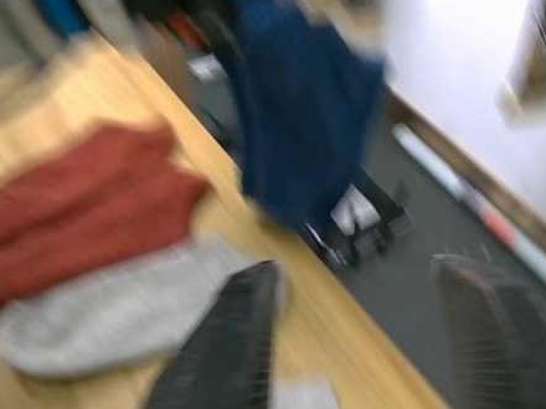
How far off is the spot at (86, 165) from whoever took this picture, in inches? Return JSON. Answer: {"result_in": 17.1}
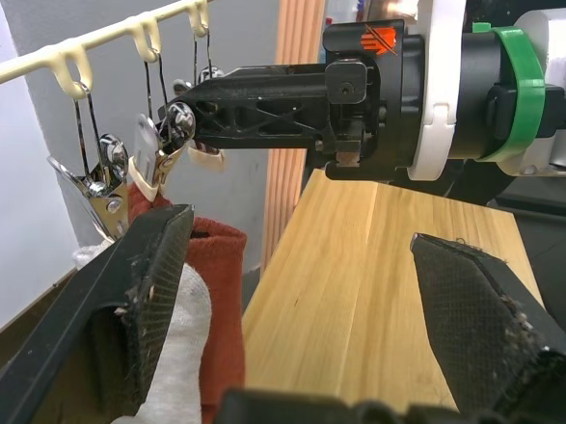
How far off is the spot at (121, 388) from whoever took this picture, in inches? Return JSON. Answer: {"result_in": 2.7}
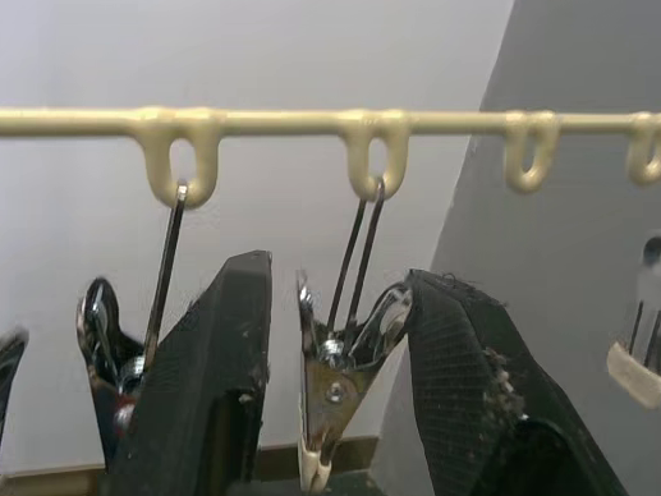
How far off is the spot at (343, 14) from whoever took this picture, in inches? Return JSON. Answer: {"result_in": 22.7}
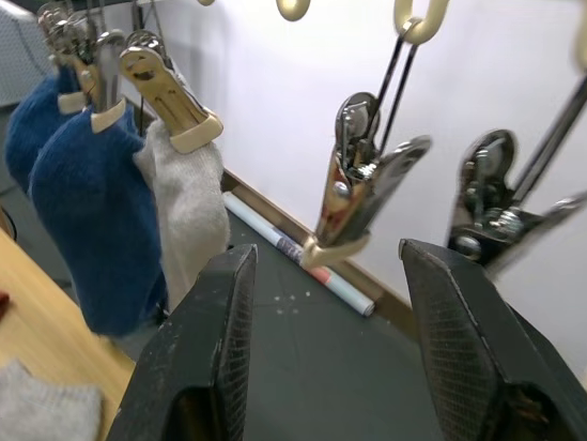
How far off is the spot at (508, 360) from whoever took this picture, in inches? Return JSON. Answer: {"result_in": 2.4}
